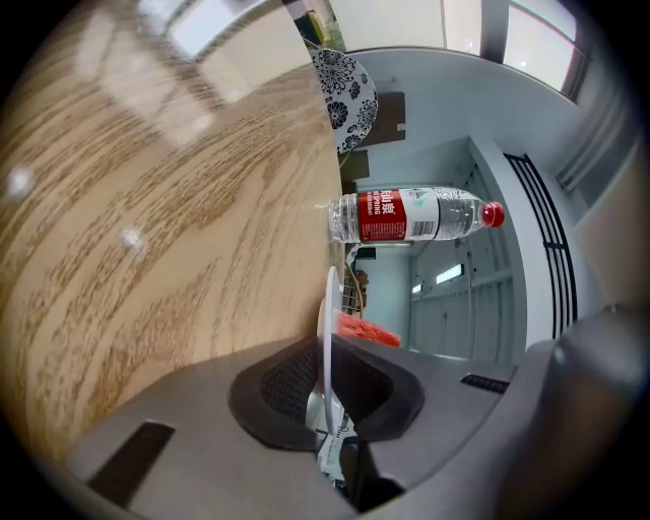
how far away is the spot at (259, 194) from the camera in this shot
(in cm) Reply in plain English.
That's 6.9 cm.

Which is more close to camera, the spot at (259, 329) or the watermelon at (367, 330)? Reply in plain English.
The spot at (259, 329) is in front.

Quick one: depth of the spot at (456, 283) in cm? Reply in plain English.
Approximately 234.9 cm.

how far apart the spot at (425, 312) and the watermelon at (367, 330)
(in cm) Reply in plain English.
469.9 cm

what depth is the spot at (425, 312) at
(in cm) Reply in plain English.
Close to 364.7 cm.

How far does the camera sit from the spot at (358, 205) in cm? Reply in plain English.
Its depth is about 15.9 cm.

Say which is nearer to the lens: the spot at (246, 208) or the spot at (325, 195). Reply in plain English.
the spot at (246, 208)

